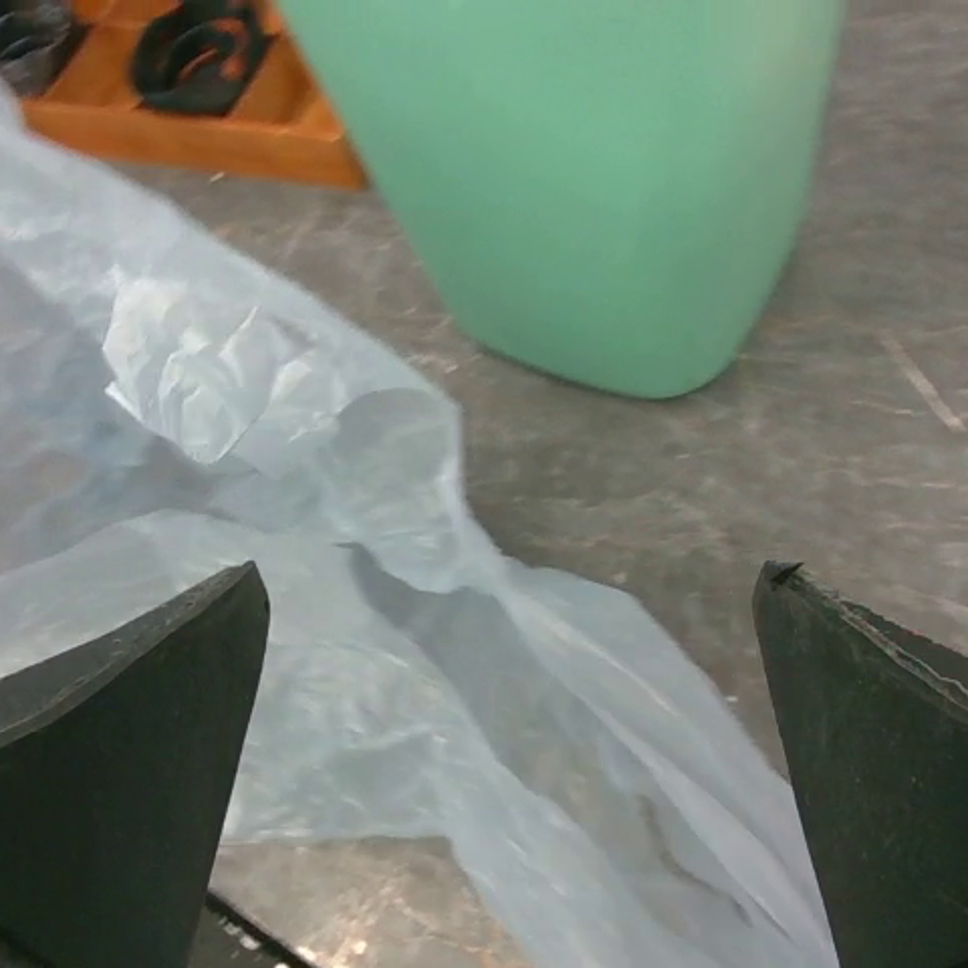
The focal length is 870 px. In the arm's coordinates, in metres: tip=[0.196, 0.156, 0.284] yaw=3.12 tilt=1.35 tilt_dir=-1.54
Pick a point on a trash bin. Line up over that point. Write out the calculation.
Trash bin: at (583, 132)
Where the gripper would land: (641, 789)
Offset right in the picture ≈ 0.008 m, ignoring height (the point only appears left of the landing spot because of the viewpoint)
Offset up in the picture ≈ 0.188 m
Picture right, in the arm's axes = (cos(yaw), sin(yaw)) = (cos(3.12), sin(3.12)) = (-1.000, 0.022)
Picture up, in the arm's axes = (-sin(yaw), cos(yaw)) = (-0.022, -1.000)
Move = offset right × picture right + offset up × picture up = 0.008 × (-1.000, 0.022) + 0.188 × (-0.022, -1.000) = (-0.012, -0.188) m
Target = tip + move = (0.196, 0.156) + (-0.012, -0.188) = (0.184, -0.032) m
Length of the move = √((-0.012)² + (-0.188)²) = 0.188 m
Lined up already (within 0.02 m)? 0.188 ≥ 0.02, so no
